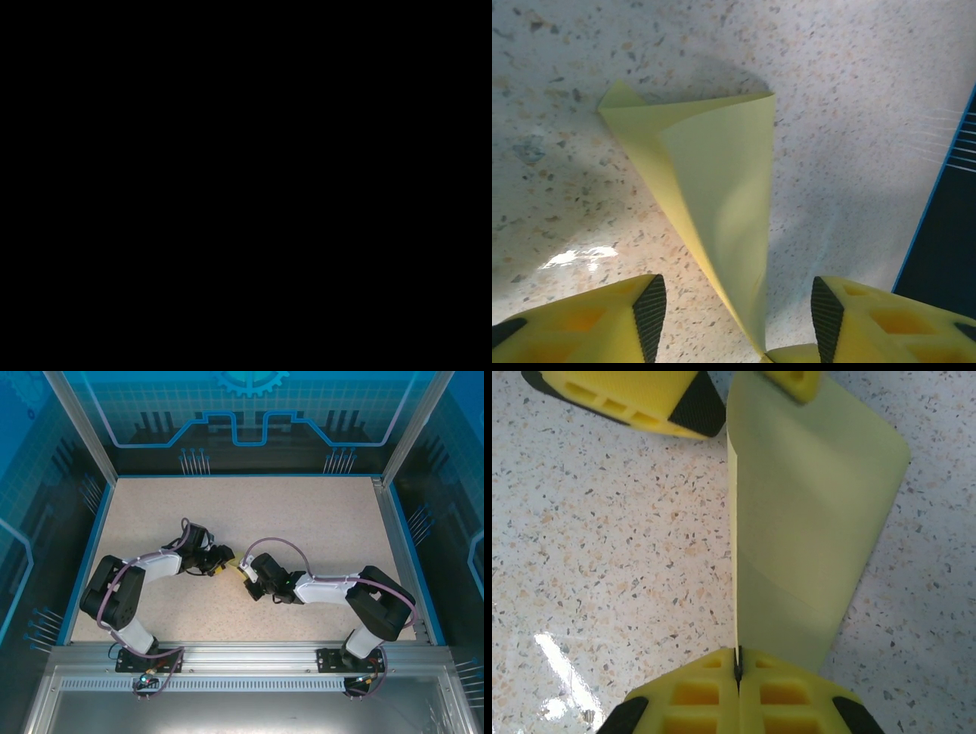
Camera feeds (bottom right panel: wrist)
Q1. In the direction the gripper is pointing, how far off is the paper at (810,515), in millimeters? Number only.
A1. 68

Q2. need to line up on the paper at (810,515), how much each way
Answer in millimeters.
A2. right: 34, then up: 27

